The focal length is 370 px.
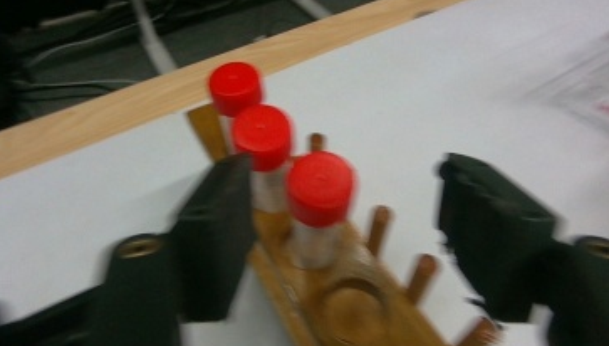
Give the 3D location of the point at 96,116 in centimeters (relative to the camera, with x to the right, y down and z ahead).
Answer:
(-20.6, -5.6, 36.4)

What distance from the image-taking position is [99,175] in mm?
286

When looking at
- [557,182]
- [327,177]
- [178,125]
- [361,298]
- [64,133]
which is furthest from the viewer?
[64,133]

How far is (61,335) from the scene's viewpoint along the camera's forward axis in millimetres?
65

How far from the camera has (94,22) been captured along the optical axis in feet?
5.668

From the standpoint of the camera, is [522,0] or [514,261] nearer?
[514,261]

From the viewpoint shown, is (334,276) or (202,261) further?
(334,276)

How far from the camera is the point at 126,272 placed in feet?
0.205

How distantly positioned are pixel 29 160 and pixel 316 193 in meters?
0.336

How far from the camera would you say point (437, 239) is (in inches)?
9.38

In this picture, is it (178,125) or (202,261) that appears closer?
(202,261)

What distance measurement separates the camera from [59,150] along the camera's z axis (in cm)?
33.5

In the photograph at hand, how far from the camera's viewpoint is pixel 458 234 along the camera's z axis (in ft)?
0.286

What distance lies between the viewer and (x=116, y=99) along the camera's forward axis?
1.245 ft

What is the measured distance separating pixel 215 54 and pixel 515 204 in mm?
1599

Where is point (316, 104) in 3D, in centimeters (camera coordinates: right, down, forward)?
(1.1, -6.2, 33.2)

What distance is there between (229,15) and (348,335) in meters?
1.862

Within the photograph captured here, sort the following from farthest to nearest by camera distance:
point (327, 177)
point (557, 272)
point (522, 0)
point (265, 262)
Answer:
point (522, 0)
point (265, 262)
point (327, 177)
point (557, 272)

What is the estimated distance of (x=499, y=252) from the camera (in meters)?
0.072

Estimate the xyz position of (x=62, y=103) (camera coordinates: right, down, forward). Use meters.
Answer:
(-0.898, -0.259, 1.366)

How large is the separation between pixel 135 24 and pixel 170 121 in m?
1.662

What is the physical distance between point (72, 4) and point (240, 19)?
794mm

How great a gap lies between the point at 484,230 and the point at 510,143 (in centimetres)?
25.5
